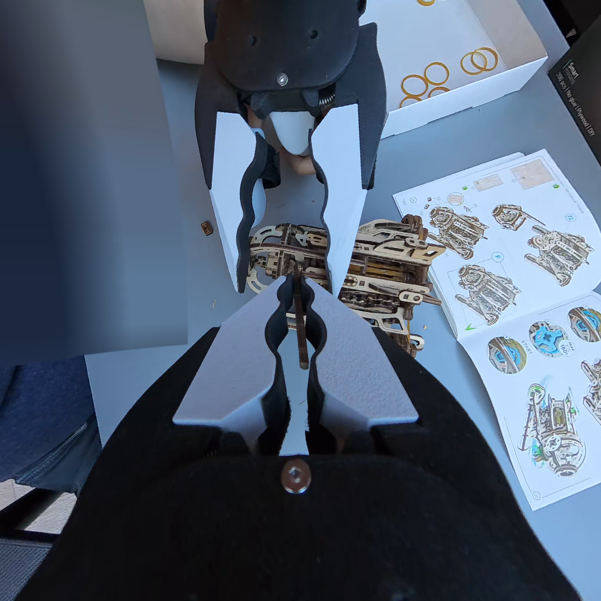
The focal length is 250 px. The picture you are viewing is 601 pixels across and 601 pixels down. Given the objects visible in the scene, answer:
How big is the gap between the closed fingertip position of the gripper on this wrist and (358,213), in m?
0.051

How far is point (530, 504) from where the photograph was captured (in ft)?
0.699

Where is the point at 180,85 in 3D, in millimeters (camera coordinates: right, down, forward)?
(-130, -233, 274)

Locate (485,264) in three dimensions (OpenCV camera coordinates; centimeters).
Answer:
(17.3, -3.3, 23.5)

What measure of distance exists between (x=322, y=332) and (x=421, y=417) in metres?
0.042

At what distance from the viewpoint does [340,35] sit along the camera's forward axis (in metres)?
0.118

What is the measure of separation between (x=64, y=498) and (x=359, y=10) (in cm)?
138.0

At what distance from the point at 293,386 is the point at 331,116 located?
0.655ft

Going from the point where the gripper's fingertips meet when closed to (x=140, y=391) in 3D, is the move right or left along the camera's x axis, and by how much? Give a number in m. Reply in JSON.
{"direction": "left", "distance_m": 0.142}

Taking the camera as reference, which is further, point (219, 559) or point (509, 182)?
point (509, 182)

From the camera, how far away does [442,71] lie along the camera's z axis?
0.903ft

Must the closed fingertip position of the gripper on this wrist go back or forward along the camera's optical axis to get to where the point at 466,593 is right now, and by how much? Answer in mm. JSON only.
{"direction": "back", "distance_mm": 116}

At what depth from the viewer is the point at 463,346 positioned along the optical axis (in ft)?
0.753

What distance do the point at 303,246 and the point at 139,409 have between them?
153mm

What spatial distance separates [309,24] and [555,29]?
0.371 m

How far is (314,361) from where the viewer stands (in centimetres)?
8.2

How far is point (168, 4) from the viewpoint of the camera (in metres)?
0.214

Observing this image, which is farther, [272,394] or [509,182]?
[509,182]

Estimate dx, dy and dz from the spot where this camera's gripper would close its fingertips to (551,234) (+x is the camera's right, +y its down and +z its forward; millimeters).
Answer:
(236, -49, 82)

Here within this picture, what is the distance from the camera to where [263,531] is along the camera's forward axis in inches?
1.70

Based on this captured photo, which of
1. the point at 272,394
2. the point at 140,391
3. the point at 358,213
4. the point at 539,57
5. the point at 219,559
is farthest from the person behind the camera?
the point at 539,57

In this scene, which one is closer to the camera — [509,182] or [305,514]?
[305,514]

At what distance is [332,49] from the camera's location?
11.9cm

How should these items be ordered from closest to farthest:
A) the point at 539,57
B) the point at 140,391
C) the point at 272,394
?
the point at 272,394 < the point at 140,391 < the point at 539,57

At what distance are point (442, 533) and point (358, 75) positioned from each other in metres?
0.169

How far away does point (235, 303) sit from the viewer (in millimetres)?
240

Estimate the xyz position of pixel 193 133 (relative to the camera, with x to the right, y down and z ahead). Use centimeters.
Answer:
(-11.2, -17.6, 26.5)
